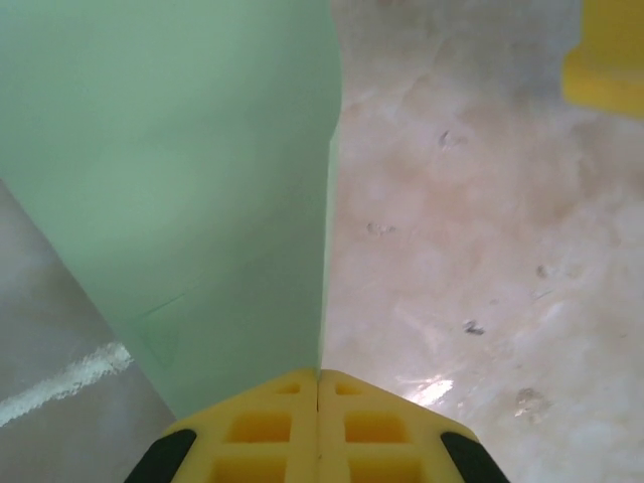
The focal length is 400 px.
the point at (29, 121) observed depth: 4.9 inches.
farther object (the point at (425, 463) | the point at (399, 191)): The point at (399, 191).
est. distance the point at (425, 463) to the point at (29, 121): 5.7 inches.
